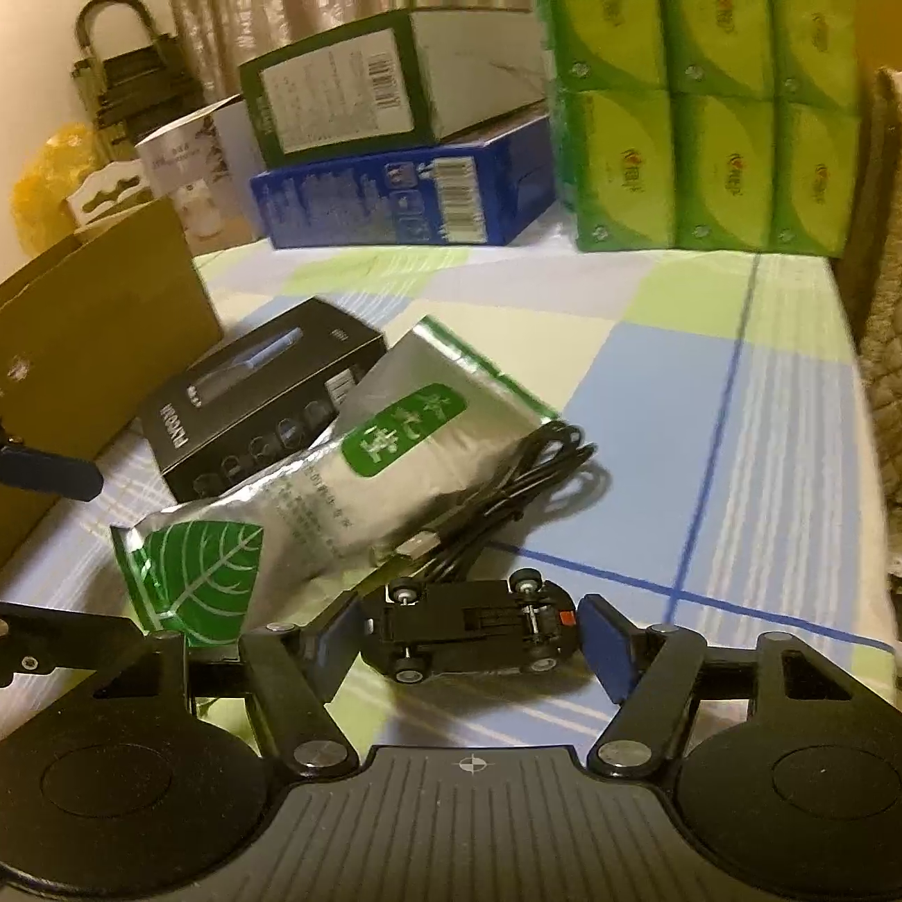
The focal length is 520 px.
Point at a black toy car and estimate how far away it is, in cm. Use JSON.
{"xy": [517, 624], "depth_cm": 13.4}
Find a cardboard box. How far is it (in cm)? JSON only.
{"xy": [394, 80], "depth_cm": 31.1}
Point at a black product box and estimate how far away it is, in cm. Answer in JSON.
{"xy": [259, 399], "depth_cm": 22.1}
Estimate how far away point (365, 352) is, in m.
0.243
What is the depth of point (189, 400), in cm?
23.4
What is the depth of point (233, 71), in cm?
128.4
